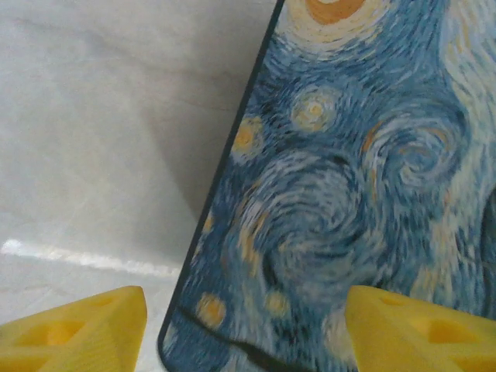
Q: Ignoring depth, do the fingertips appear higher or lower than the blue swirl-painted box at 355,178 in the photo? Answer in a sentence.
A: The fingertips are lower in the photo.
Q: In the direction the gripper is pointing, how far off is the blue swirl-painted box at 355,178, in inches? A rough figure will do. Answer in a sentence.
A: Ignoring sideways offset, the blue swirl-painted box at 355,178 is ahead of the fingertips along the gripper's axis by 1 in.
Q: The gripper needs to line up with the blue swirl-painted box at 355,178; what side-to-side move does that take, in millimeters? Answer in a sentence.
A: Seen from the wrist camera, the blue swirl-painted box at 355,178 is offset from the fingertips by 36 mm right.
